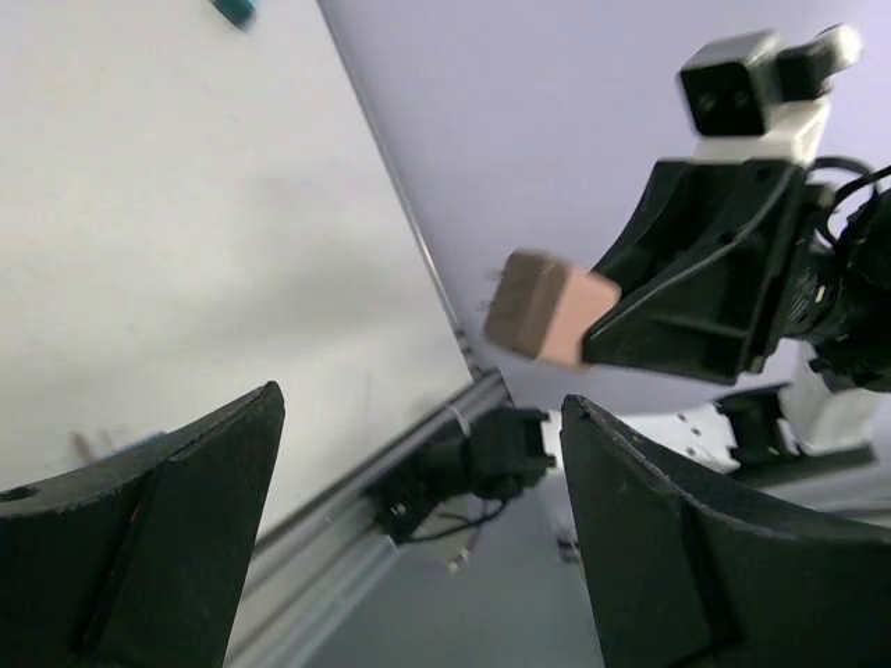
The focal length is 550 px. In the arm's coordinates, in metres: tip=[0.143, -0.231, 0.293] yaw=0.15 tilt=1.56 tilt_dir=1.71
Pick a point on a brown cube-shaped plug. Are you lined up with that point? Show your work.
Brown cube-shaped plug: pixel (549, 299)
Spot straight below the gripper: left of the image
Error right in the image ~ 0.046 m
Error up in the image ~ 0.061 m
Image right, in the arm's axes = (cos(yaw), sin(yaw)) = (cos(0.15), sin(0.15)) = (0.989, 0.149)
Image up, in the arm's axes = (-sin(yaw), cos(yaw)) = (-0.149, 0.989)
Move = error right * image right + error up * image up = 0.046 * (0.989, 0.149) + 0.061 * (-0.149, 0.989) = (0.036, 0.067) m
Goal = tip + move = (0.143, -0.231) + (0.036, 0.067) = (0.179, -0.164) m
Length of the move = sqrt(0.036**2 + 0.067**2) = 0.076 m
Lined up (within 0.02 m)? 0.076 >= 0.02, so no
